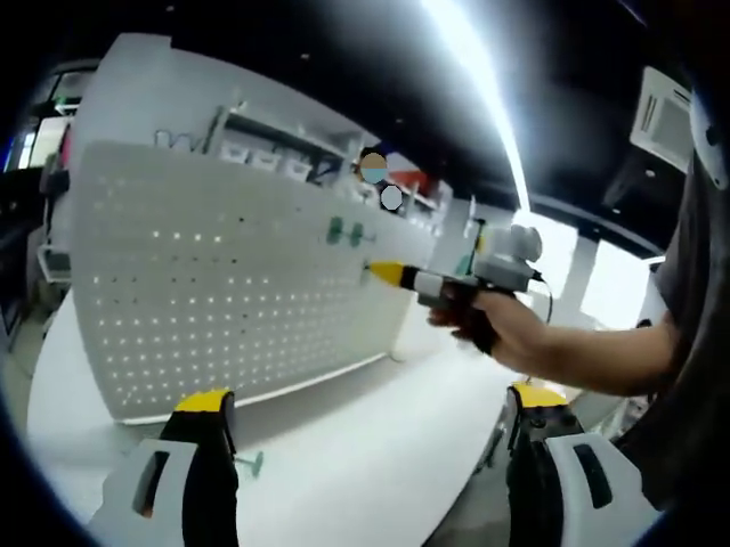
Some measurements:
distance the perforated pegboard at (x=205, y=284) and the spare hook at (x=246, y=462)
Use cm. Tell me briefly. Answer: Roughly 25.3 cm in a straight line.
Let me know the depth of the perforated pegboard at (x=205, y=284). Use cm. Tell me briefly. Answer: About 24.5 cm.
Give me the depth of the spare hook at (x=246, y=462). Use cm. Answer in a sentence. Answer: It's roughly 23.6 cm from the lens.
